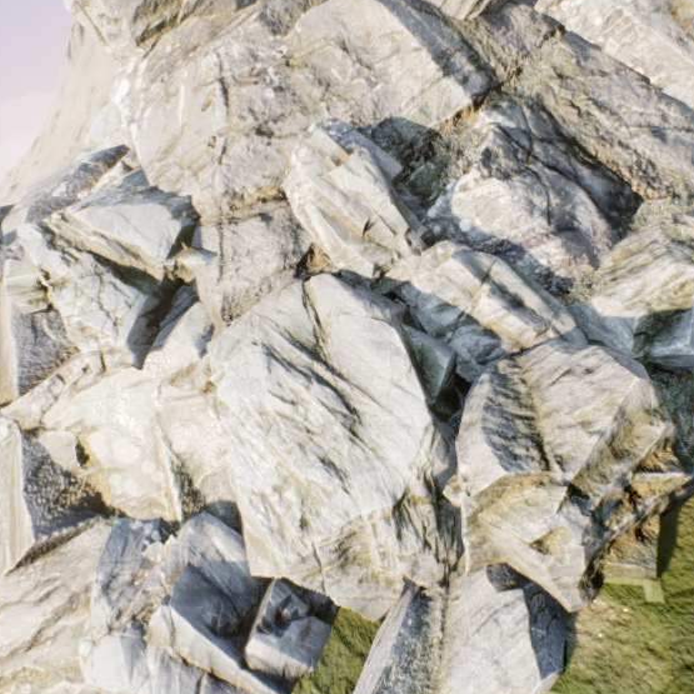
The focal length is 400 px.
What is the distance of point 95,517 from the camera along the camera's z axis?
993cm

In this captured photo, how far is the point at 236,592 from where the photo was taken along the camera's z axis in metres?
8.59

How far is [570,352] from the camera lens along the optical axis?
666 cm

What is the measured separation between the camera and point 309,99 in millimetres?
11120

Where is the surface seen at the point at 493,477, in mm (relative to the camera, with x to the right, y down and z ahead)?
(2084, 1831, 5771)

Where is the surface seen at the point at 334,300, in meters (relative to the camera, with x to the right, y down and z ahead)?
(-0.28, -1.07, 8.98)

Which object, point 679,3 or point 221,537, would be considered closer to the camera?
point 221,537

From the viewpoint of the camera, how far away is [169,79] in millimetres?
13122

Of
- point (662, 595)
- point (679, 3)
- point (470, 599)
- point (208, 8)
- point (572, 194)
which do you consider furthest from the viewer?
point (208, 8)

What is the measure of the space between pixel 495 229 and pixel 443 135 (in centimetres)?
300

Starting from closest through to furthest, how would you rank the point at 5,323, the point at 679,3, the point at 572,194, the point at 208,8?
the point at 572,194, the point at 679,3, the point at 5,323, the point at 208,8

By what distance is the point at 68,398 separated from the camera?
10872 millimetres

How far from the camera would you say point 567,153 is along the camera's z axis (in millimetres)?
9891

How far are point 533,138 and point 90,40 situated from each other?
59059 millimetres

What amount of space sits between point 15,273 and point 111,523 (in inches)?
299

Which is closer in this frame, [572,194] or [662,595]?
[662,595]

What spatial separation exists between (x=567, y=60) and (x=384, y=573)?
13692 millimetres

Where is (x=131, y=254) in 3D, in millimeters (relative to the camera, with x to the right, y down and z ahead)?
(-5845, -2547, 10838)

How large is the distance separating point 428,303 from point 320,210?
11.0 ft

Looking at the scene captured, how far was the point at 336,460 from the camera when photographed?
752 cm

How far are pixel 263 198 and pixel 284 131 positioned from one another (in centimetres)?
203

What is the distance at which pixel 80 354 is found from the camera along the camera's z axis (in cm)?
1126

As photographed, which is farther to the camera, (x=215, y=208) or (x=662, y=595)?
(x=215, y=208)
